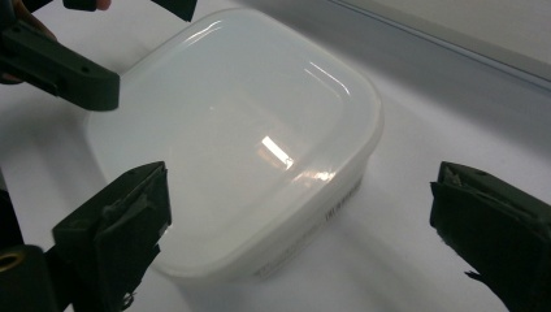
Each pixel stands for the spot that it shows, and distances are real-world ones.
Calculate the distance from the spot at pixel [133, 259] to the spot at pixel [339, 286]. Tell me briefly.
~10.7 cm
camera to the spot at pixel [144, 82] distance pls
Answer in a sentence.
Its depth is about 14.2 cm.
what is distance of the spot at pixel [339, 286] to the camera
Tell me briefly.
Somewhere near 14.1 cm.
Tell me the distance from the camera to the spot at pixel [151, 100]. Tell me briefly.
About 13.9 cm.
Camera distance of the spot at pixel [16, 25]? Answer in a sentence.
I'd say 10.9 cm.
